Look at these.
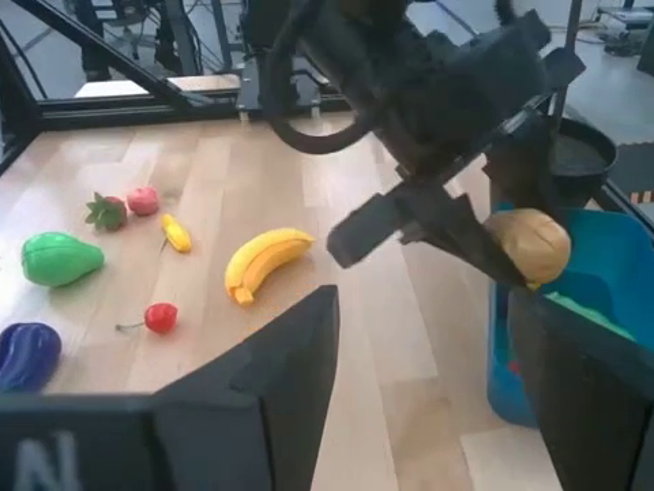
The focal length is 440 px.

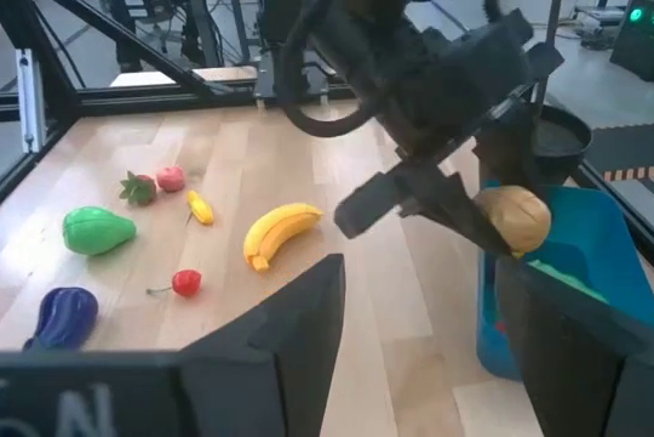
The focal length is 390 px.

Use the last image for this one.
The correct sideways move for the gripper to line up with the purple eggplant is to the left.
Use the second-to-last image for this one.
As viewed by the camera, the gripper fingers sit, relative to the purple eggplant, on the right.
